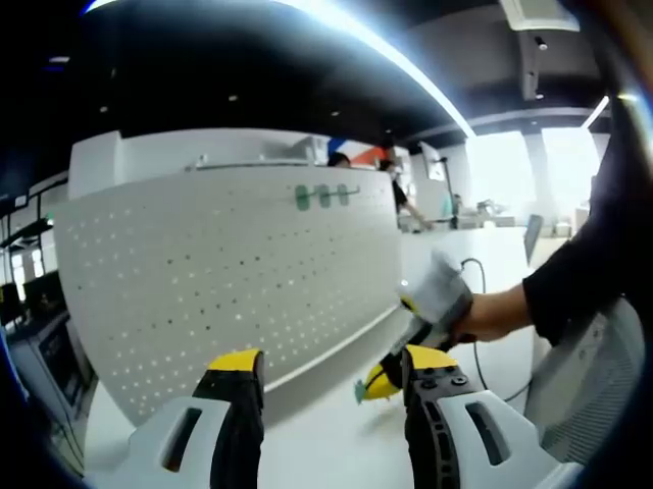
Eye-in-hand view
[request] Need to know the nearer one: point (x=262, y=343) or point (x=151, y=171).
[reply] point (x=262, y=343)
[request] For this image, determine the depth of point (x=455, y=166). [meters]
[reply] 4.51
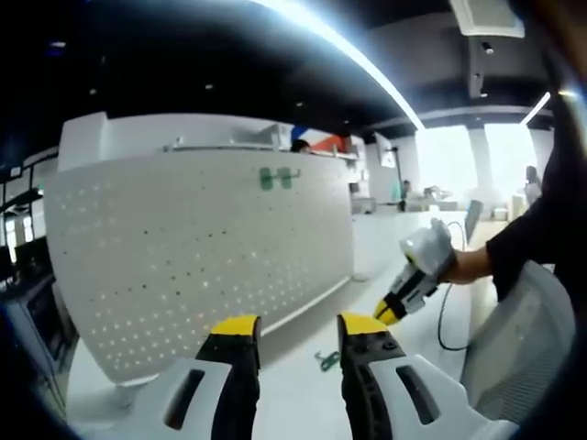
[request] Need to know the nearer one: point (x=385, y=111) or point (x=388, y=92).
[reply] point (x=388, y=92)
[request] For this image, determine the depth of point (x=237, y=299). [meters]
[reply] 0.32
